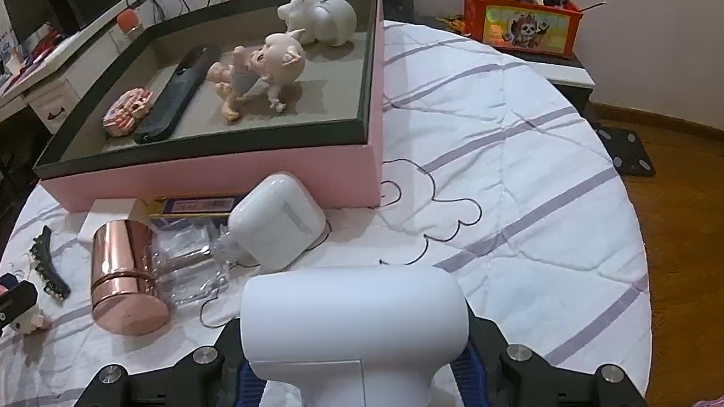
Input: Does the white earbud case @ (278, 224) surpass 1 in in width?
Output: yes
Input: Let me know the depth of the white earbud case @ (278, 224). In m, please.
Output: Estimated at 0.156 m.
